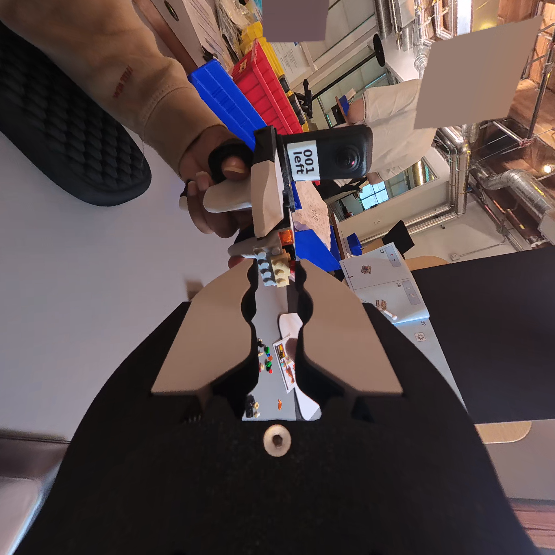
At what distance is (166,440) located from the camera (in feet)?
0.163

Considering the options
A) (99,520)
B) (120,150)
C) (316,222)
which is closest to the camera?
(99,520)

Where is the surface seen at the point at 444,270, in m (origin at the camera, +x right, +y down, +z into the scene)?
(0.352, -0.016, 0.491)

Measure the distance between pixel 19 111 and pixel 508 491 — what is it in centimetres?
593.6

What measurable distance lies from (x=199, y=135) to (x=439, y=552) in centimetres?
28.1

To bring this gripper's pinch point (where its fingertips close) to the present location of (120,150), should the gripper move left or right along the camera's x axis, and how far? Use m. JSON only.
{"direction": "left", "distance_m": 0.194}

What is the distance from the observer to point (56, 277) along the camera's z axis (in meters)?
0.208

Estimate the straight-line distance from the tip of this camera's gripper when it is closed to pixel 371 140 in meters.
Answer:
0.158

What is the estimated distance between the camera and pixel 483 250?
13.665ft

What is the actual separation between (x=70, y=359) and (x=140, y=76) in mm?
263

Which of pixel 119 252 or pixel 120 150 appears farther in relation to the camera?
pixel 120 150

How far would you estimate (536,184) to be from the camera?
9.514ft

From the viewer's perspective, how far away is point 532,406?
0.362 metres

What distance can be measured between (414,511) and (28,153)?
1.133 feet

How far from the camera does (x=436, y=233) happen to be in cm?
482.0

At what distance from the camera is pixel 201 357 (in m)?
0.072

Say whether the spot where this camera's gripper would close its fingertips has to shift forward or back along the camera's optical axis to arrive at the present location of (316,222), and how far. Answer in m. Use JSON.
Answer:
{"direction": "forward", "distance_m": 0.626}

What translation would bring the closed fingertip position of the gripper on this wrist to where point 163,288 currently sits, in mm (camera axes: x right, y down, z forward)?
(-145, 23, 154)

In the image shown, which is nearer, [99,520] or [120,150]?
[99,520]

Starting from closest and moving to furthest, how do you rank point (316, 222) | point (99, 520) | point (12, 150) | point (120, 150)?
point (99, 520) → point (12, 150) → point (120, 150) → point (316, 222)

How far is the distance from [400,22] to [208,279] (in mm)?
6797

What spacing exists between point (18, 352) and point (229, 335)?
203mm

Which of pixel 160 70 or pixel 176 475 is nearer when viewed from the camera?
pixel 176 475

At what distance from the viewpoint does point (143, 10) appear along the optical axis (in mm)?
460

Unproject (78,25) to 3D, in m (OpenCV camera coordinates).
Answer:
(-0.171, -0.216, 0.199)

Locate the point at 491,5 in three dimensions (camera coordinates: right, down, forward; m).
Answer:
(2.465, -3.131, 2.682)

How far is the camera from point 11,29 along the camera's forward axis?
0.219 meters
